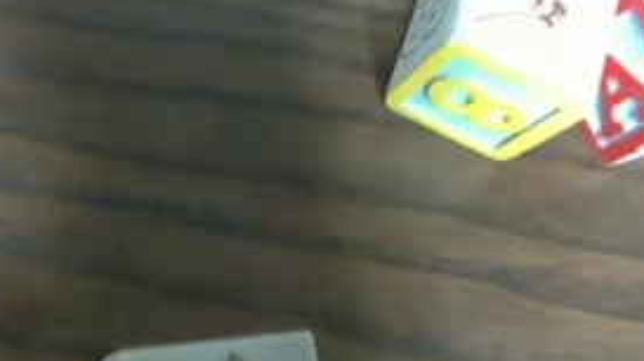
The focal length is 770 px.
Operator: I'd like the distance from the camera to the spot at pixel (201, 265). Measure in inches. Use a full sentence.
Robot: Relative to the camera, the spot at pixel (201, 265) sits at a depth of 5.6 in.
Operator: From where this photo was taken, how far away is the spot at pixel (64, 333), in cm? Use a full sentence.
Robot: The estimated depth of the spot at pixel (64, 333) from the camera is 12.9 cm.
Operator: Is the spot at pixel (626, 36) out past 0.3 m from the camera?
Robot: Nope
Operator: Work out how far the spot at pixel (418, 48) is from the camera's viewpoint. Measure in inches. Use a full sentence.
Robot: The camera sees the spot at pixel (418, 48) at a depth of 6.2 in.
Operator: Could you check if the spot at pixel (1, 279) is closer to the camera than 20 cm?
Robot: Yep
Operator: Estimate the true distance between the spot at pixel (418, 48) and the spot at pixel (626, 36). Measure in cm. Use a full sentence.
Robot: Measured point to point, the spot at pixel (418, 48) and the spot at pixel (626, 36) are 4.3 cm apart.
